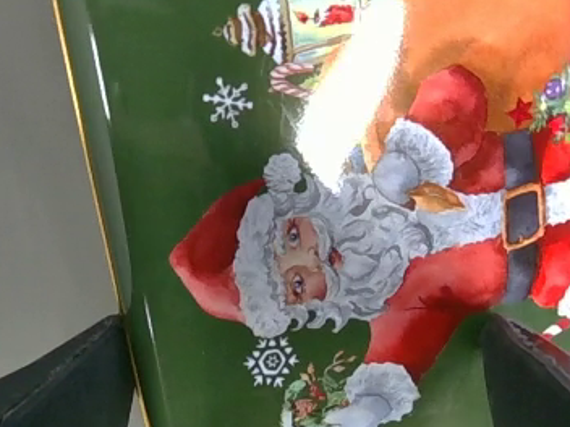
* **viewer distance to the spot at (347,175):** 0.13 metres
* **farther of the spot at (253,338) and the spot at (23,5):** the spot at (23,5)
* **the spot at (470,128) camera depth:** 0.13 metres
* **distant one of the spot at (26,290), the spot at (455,270):** the spot at (26,290)
* **camera-to-spot at (187,105) distance:** 0.12 metres
